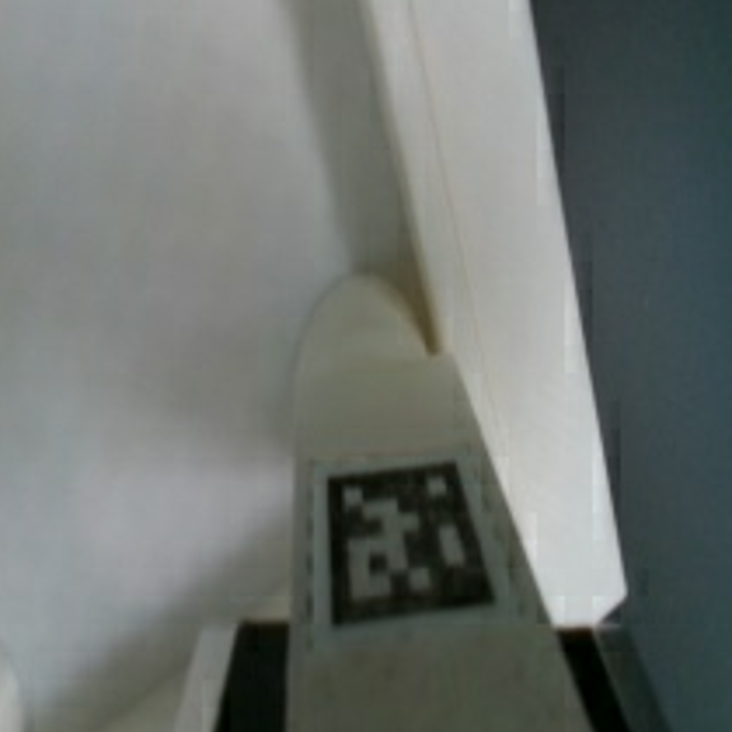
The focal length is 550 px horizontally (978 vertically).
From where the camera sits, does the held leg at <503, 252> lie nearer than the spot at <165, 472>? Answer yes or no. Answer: Yes
